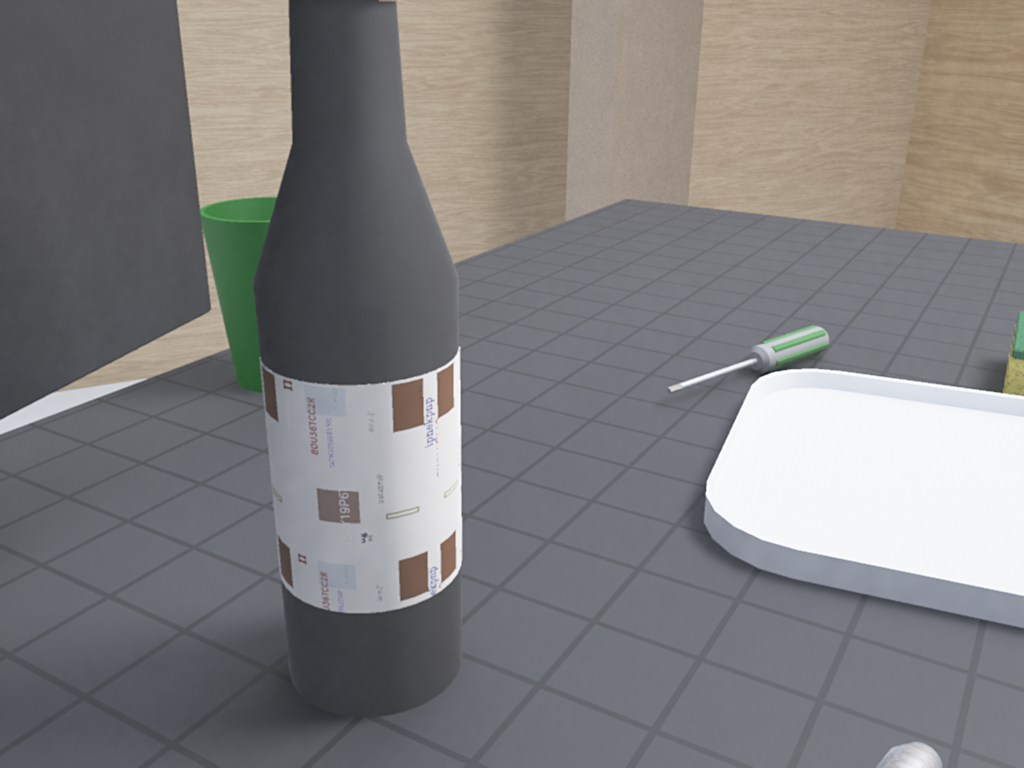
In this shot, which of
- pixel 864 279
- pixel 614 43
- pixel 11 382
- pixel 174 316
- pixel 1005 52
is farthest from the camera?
pixel 1005 52

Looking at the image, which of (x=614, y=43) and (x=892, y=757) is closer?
(x=892, y=757)

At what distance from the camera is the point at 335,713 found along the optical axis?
30.5 centimetres

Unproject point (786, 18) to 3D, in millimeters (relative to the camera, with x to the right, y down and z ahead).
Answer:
(961, -1280, 3304)

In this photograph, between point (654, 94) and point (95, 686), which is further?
point (654, 94)

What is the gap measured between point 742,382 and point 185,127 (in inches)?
14.32

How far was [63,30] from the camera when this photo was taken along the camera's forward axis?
0.282m

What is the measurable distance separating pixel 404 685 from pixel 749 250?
69.1 centimetres

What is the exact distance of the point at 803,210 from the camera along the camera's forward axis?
3.643 m

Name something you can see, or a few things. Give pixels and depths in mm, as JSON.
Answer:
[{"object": "screwdriver", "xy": [773, 354], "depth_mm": 586}]

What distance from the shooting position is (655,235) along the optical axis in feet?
3.140

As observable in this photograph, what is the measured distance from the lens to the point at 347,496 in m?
0.274

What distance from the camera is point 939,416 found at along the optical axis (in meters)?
0.527

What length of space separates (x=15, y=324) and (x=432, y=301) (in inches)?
4.87

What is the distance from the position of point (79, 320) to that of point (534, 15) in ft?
9.173

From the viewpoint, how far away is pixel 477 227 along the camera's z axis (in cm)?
301.4

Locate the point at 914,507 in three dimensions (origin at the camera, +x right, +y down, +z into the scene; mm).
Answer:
(183, 56, 430)

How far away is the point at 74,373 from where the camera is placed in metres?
0.303
